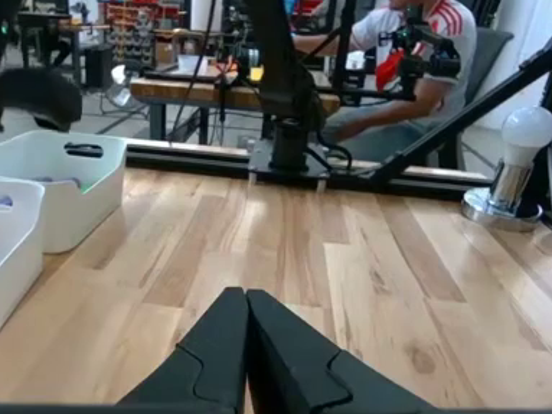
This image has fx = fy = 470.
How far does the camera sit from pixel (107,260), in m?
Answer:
Around 0.460 metres.
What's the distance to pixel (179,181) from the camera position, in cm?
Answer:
Approximately 70.8 centimetres.
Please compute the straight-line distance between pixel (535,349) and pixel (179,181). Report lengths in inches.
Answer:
19.5 inches or so.
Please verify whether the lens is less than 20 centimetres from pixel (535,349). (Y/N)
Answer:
N
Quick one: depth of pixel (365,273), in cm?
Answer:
50.2 centimetres.
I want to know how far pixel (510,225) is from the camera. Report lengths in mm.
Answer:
About 667 millimetres from the camera.
